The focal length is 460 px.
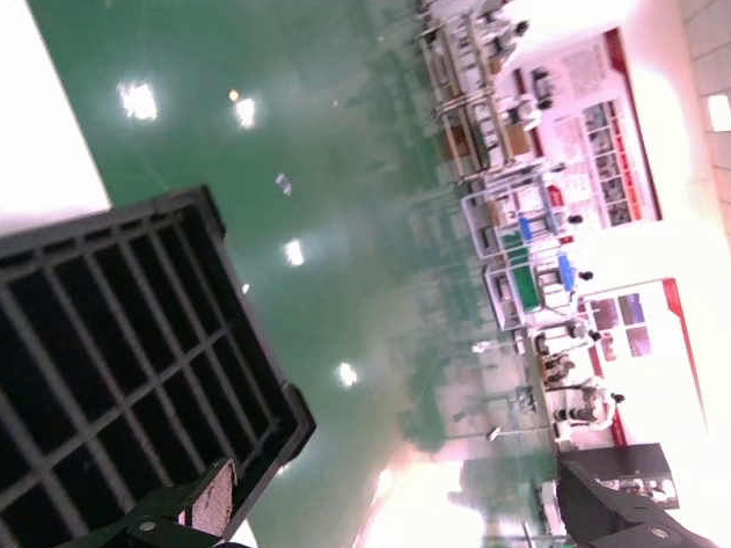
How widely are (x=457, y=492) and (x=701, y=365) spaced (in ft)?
20.817

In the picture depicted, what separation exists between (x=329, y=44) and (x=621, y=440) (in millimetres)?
8296

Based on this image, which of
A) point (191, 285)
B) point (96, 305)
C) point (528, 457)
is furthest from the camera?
point (528, 457)

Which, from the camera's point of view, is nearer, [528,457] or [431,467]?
[431,467]

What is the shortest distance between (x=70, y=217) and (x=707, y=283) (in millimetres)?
9026

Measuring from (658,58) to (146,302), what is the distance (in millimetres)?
8400

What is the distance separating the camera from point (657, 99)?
6845mm

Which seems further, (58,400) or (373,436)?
(373,436)

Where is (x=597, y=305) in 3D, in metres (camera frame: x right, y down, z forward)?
(4.060, 0.550, 7.894)

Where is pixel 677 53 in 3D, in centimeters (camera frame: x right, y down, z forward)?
(458.8, -324.3, 661.2)

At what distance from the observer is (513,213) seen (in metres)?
6.941

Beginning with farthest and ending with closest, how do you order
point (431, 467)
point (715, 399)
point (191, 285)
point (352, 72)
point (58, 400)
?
point (715, 399)
point (352, 72)
point (431, 467)
point (191, 285)
point (58, 400)

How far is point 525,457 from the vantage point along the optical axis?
6.246 m

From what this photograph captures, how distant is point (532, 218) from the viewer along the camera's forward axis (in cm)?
694.4

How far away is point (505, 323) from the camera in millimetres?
7171

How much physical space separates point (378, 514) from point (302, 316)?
1.168 metres

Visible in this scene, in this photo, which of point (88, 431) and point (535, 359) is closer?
point (88, 431)

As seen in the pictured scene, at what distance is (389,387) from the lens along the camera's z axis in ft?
9.695

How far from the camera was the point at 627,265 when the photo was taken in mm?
7625

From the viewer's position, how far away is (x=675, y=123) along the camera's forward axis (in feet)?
22.538

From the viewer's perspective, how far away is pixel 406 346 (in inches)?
133.57

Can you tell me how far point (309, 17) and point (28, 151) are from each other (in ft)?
10.646

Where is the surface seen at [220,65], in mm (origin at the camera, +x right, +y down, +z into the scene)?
(-676, -973, 2118)
